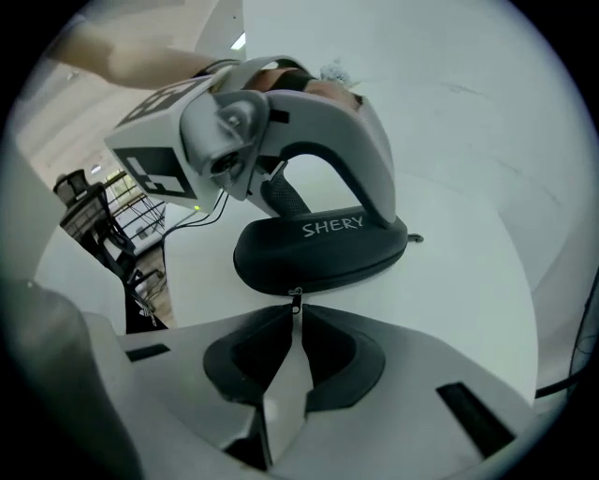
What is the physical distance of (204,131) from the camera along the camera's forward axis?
0.203ft

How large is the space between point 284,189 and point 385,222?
0.102 m

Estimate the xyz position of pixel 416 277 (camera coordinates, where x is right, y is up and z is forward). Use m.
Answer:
(0.128, -0.044, 0.125)

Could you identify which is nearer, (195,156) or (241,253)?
(195,156)

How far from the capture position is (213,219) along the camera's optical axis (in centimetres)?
24.0

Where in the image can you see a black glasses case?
(318,253)

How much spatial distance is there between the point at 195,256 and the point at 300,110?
0.689 ft

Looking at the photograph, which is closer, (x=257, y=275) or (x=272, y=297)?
(x=257, y=275)

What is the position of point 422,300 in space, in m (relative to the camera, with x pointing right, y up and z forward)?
(0.120, -0.061, 0.106)

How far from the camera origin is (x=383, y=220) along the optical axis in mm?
109

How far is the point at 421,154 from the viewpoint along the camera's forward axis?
29.5cm

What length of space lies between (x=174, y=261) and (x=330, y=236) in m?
0.222

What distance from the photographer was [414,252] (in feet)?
0.494

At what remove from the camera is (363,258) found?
112mm

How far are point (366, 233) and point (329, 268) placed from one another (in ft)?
0.153

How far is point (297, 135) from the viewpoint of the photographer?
0.079 m

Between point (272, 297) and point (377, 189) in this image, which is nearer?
point (377, 189)

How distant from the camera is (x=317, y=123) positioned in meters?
0.068
